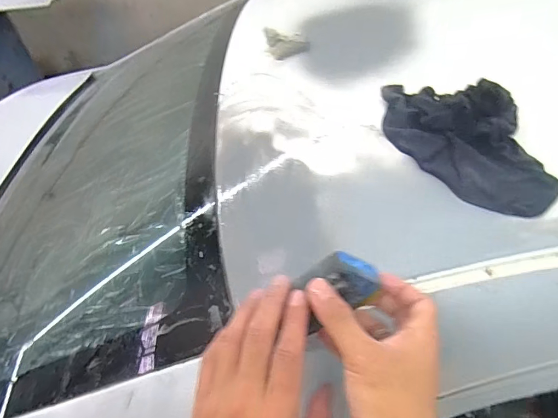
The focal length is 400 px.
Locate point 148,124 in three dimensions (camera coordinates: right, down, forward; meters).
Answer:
(-0.260, -0.169, 0.802)

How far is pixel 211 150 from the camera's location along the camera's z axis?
62.1 centimetres

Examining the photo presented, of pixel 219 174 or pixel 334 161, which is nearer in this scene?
pixel 334 161

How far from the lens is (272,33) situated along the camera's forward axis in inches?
26.92

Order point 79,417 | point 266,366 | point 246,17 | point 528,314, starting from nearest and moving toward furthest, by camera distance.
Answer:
1. point 266,366
2. point 528,314
3. point 79,417
4. point 246,17

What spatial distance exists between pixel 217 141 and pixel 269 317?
1.285ft

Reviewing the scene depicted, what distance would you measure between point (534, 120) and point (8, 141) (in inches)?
58.12

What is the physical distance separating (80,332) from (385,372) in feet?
1.441

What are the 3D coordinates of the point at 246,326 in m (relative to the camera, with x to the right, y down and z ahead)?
(-0.024, 0.086, 0.291)

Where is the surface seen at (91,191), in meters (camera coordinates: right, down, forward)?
(-0.334, -0.032, 0.720)

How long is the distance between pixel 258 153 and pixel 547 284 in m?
0.377

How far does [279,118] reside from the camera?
60.0cm

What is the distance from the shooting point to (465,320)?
1.244ft

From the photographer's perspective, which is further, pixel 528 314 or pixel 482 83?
pixel 482 83

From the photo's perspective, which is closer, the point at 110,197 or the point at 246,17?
the point at 110,197

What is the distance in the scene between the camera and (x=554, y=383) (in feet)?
1.201

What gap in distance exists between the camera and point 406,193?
0.456 meters

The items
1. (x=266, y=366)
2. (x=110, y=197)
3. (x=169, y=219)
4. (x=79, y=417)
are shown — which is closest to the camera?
(x=266, y=366)

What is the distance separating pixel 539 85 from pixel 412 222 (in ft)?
0.785

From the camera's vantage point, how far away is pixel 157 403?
448 mm

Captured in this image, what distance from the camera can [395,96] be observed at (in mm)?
518

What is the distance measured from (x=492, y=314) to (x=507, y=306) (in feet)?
0.054

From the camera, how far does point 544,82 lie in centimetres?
47.9
